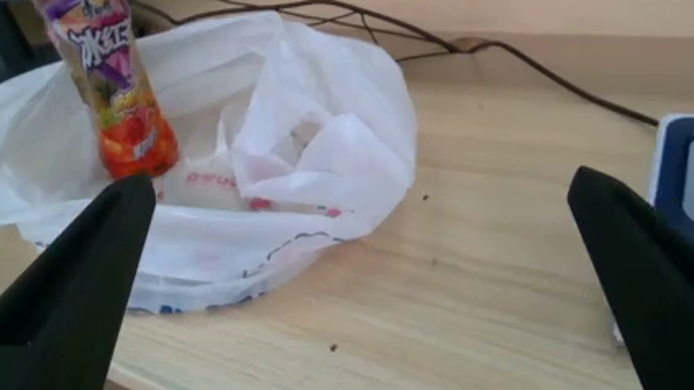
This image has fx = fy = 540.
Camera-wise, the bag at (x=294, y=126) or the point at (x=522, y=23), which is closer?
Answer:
The bag at (x=294, y=126)
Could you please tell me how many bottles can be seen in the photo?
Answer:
There is one bottle in view.
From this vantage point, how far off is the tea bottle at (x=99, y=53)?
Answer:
38.0 cm
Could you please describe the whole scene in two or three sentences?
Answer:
An open white plastic bag sits on a light wood-grain surface, with a colourful drink bottle standing inside it at the left. Dark cables run along the back, and part of a blue and white object shows at the right edge. Two black gripper fingers reach in from the lower left and right.
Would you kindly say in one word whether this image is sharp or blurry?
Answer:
Blurry.
